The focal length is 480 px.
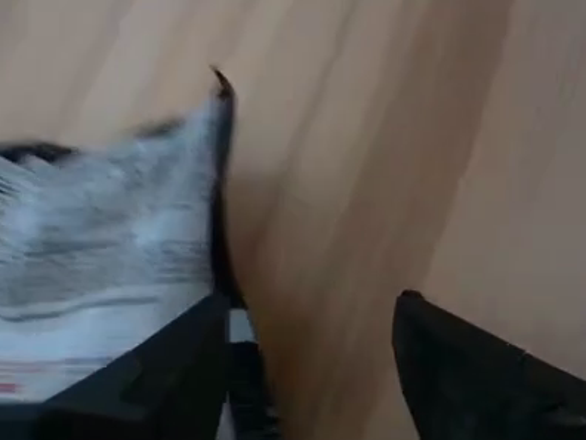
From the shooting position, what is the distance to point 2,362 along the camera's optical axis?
0.128 m

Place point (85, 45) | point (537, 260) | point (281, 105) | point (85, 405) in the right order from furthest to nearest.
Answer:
point (85, 45), point (281, 105), point (537, 260), point (85, 405)

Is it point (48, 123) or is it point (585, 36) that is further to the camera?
point (48, 123)

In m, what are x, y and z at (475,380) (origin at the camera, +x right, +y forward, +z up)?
(0.027, 0.070, -0.024)

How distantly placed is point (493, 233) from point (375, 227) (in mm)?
27

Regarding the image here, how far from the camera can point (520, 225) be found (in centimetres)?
11.0

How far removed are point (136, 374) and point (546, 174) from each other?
97 millimetres

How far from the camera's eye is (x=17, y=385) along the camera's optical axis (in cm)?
12.5

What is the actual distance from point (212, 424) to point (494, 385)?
48 mm

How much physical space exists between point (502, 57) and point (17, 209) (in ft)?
0.470

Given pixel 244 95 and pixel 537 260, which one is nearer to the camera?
pixel 537 260

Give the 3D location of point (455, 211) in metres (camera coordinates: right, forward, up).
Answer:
(0.038, 0.115, 0.002)

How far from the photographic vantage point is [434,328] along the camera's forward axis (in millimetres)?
84

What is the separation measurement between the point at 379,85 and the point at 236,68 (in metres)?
0.043

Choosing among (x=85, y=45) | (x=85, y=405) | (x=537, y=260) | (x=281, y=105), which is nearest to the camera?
(x=85, y=405)

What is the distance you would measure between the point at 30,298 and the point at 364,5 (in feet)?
0.414

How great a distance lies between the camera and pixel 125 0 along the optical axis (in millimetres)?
160

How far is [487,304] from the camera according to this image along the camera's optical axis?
0.108 metres

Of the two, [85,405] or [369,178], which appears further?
[369,178]

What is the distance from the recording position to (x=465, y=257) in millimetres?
111

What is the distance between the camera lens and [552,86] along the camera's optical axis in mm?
116

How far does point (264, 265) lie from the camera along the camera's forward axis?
12.4 centimetres

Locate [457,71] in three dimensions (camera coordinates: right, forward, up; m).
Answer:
(0.041, 0.123, 0.037)
